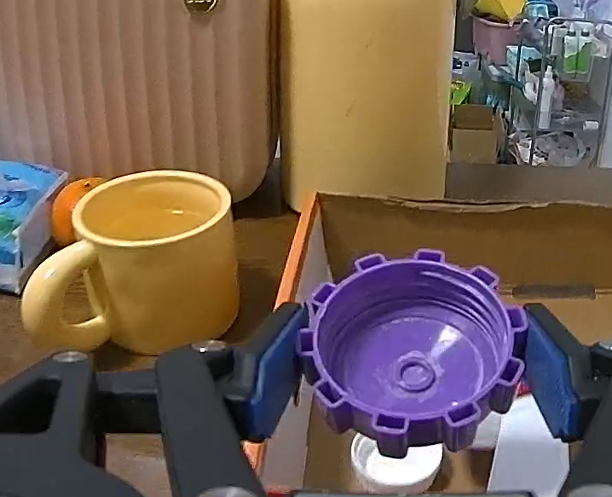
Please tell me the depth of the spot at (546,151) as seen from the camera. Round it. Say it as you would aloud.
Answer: eighty-two inches
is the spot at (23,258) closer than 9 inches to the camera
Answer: no
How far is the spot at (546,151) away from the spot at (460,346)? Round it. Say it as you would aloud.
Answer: eighty-three inches
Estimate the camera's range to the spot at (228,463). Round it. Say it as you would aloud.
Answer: three inches
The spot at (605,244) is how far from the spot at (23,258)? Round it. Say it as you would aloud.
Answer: sixteen inches
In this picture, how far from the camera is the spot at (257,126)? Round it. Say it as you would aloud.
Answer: nineteen inches
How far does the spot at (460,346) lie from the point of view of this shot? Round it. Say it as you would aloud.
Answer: six inches
